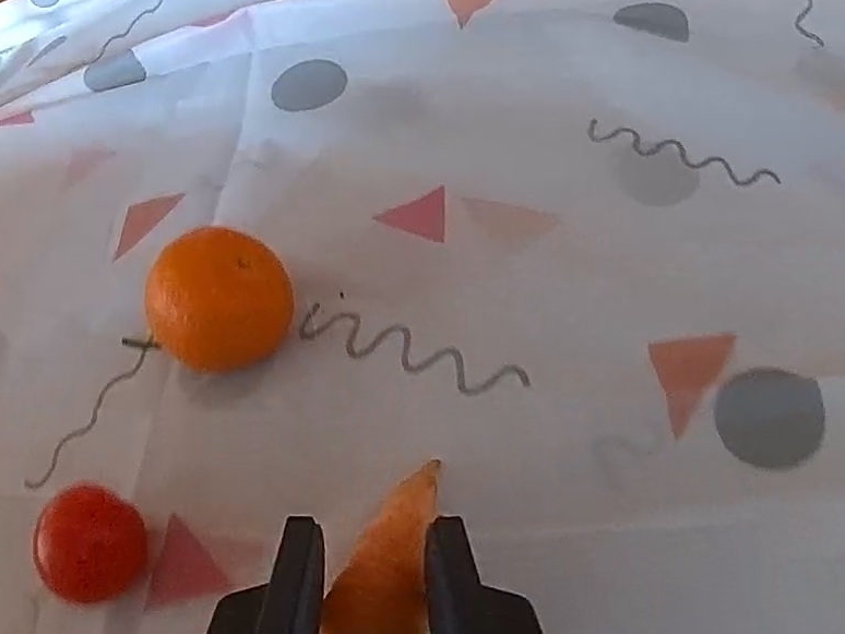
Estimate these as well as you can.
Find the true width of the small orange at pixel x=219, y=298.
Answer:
roughly 3.9 centimeters
